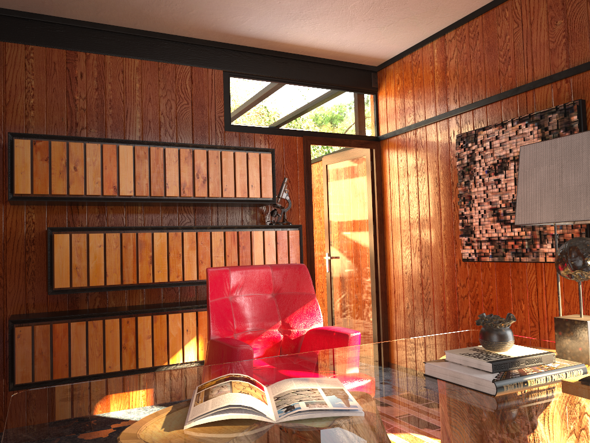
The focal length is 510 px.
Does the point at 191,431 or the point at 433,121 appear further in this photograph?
the point at 433,121

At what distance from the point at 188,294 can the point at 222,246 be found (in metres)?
0.48

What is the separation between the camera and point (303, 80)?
410 cm

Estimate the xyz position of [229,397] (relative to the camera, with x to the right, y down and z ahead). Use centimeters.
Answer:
(-16, 43, 124)

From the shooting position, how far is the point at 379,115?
441cm

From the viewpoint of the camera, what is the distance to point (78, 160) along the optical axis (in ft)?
9.93

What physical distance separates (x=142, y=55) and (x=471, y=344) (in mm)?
2844

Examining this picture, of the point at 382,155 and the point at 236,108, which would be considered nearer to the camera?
the point at 236,108

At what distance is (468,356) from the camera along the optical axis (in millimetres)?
1508

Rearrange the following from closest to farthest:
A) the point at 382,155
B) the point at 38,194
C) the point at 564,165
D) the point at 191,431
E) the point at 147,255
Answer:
the point at 191,431 < the point at 564,165 < the point at 38,194 < the point at 147,255 < the point at 382,155

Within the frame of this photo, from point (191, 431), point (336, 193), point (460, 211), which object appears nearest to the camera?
point (191, 431)

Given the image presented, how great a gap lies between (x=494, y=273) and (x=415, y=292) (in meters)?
0.82

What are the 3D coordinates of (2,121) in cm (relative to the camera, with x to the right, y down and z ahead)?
(-180, -62, 314)

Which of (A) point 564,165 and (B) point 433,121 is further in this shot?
(B) point 433,121

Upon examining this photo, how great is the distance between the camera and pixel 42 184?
9.63 ft

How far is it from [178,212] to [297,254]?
89 centimetres

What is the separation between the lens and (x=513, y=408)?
4.05 ft

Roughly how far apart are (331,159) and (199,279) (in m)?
2.06

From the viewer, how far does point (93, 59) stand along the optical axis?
3403 mm

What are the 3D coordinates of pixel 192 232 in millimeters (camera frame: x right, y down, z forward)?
(-662, 73, 3307)

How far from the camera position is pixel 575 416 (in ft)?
3.82

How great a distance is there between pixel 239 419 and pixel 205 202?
7.51 ft

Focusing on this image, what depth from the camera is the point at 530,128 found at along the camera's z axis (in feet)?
9.74
